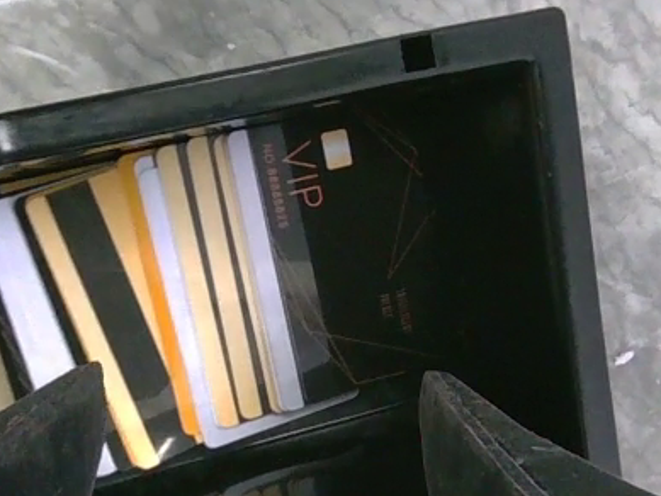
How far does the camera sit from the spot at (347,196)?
23 centimetres, roughly.

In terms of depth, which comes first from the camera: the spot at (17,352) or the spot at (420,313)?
It looks like the spot at (17,352) is nearer.

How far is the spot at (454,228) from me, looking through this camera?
Its depth is about 23 centimetres.

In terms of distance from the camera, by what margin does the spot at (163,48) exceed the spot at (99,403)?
By about 8 centimetres.

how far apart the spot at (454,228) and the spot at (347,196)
Roughly 3 centimetres in a straight line.

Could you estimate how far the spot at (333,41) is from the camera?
It's about 23 centimetres away.

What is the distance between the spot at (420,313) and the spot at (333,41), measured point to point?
9 centimetres or so.

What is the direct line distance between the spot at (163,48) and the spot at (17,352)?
It comes to 10 centimetres.

